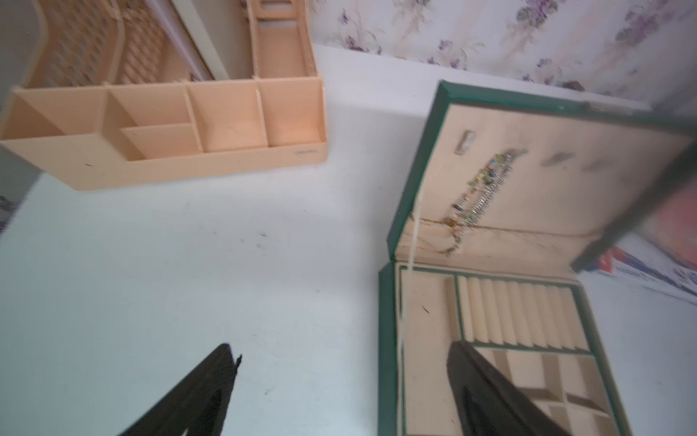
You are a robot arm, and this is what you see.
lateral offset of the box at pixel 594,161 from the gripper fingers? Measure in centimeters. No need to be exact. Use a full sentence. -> To be in line with the box at pixel 594,161, the fingertips should slide 22 centimeters right.
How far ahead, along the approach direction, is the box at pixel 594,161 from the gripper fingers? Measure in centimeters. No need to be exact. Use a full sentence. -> The remaining forward travel before the fingers are even with the box at pixel 594,161 is 15 centimeters.
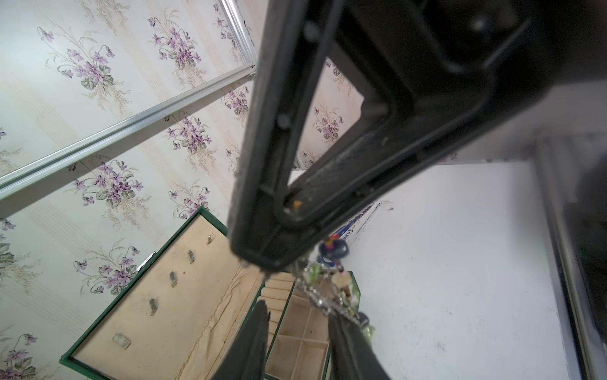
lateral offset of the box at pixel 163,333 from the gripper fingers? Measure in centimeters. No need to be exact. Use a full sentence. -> To be in line with the box at pixel 163,333, the fingertips should slide 19 centimeters left.
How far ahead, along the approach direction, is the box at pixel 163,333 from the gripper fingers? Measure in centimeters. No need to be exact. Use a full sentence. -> The remaining forward travel before the fingers are even with the box at pixel 163,333 is 12 centimeters.
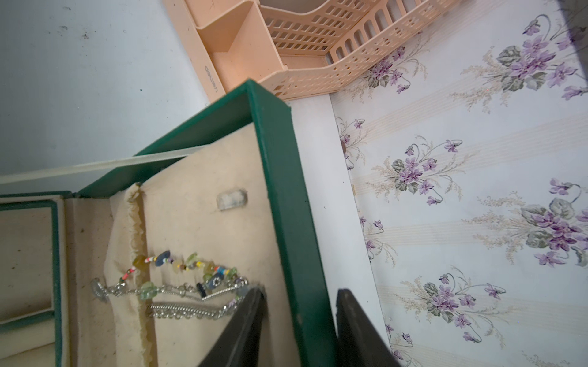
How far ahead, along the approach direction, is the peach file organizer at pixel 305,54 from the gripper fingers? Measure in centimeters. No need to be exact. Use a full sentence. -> The remaining forward travel before the fingers are even with the peach file organizer at pixel 305,54 is 43 centimeters.
